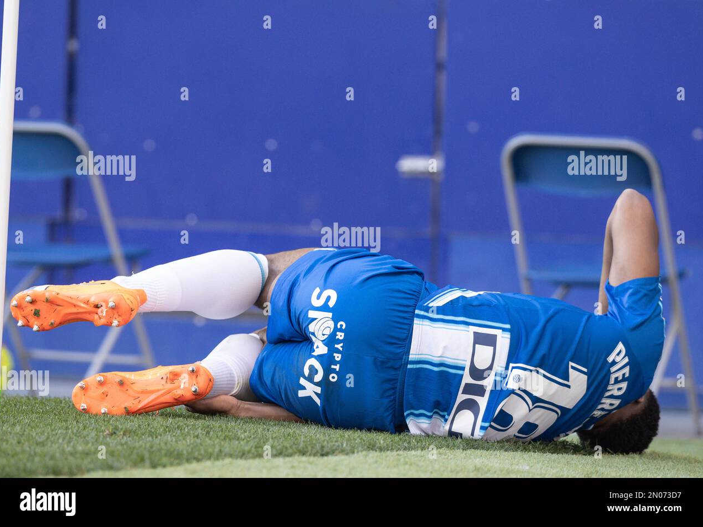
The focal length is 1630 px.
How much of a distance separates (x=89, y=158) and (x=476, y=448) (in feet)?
7.91

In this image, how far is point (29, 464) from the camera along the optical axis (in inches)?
87.3

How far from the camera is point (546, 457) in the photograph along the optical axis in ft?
9.71

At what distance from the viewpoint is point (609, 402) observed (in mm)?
3270

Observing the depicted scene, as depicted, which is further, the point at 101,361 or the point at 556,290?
the point at 556,290

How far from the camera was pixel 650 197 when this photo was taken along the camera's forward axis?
6962 millimetres

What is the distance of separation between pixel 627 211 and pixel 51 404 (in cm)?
130

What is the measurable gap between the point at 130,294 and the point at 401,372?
0.54 metres

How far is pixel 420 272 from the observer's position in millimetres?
3322

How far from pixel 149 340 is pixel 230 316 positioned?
3.79 m

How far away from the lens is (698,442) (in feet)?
15.7

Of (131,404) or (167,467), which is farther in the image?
(131,404)

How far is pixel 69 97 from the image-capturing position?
7.14m

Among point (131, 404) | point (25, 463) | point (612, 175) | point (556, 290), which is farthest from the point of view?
point (556, 290)

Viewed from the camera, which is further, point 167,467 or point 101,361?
point 101,361

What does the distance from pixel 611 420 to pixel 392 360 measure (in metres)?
0.62

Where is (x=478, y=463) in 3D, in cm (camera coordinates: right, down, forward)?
(21, 33, 267)

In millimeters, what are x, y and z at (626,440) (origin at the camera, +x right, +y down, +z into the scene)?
(590, 379, 3494)

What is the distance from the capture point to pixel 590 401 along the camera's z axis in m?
3.20

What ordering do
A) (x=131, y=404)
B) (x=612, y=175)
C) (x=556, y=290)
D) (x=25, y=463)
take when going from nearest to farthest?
(x=25, y=463) → (x=131, y=404) → (x=612, y=175) → (x=556, y=290)

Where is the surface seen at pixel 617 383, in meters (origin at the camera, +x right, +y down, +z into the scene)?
(0.52, 0.24, 3.21)

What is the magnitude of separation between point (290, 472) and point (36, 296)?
33.4 inches

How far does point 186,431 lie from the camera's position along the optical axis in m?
2.86
